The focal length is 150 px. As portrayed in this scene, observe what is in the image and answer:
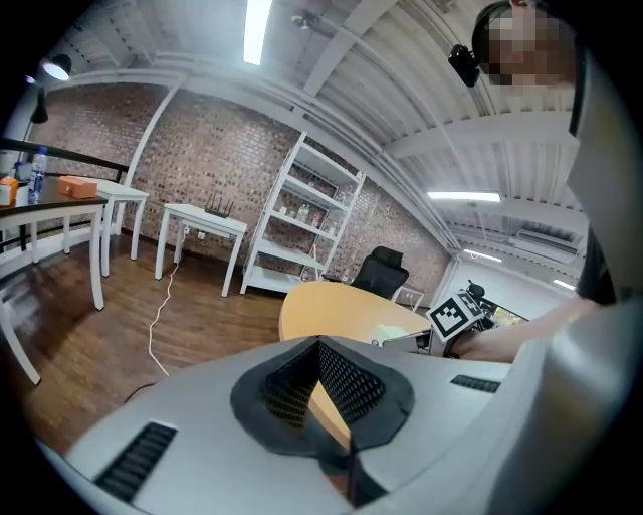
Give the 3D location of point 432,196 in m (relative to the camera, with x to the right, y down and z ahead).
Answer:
(1.778, -0.938, 1.985)

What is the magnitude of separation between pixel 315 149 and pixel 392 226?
206.5 cm

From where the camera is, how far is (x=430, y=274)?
13.543 feet

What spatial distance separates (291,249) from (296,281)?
17.34 inches

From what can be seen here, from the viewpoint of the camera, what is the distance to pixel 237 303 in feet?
4.386

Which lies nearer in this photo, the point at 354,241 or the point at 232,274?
the point at 232,274

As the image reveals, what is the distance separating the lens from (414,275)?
146.84 inches

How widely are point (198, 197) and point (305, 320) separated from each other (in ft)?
6.893

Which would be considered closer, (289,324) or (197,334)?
(289,324)

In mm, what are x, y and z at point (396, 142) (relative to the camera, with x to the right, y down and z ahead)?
(1152, -1708, 1825)

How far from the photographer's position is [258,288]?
177.5 centimetres

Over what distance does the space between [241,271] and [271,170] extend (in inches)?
56.74

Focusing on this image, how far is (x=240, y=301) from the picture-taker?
138.8 centimetres

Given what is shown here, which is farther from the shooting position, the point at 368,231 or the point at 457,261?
the point at 457,261

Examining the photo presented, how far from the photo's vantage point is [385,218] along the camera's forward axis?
280.5 centimetres

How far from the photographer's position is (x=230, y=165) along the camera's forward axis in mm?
1618

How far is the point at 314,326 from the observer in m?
0.402

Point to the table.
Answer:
(332, 308)
